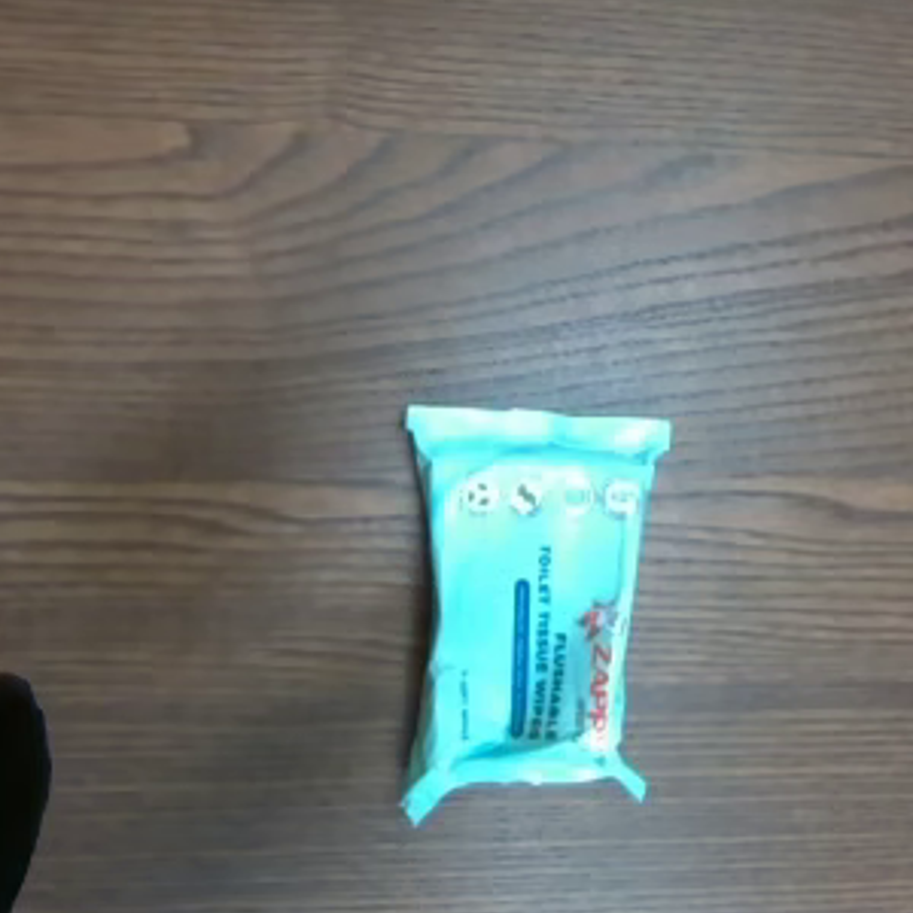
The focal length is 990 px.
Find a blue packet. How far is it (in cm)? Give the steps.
Location: (531, 473)
Endpoints: (534, 784), (537, 413)
Apparent size = √((537 - 534)² + (784 - 413)²) = 371 px
Physical size ≈ 11.8 cm
Depth = focal length · physical size / apparent size = 990 · 11.8 / 371 = 31.5 cm
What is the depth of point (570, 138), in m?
0.357
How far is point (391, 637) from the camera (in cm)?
33.2
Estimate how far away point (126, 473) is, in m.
0.325
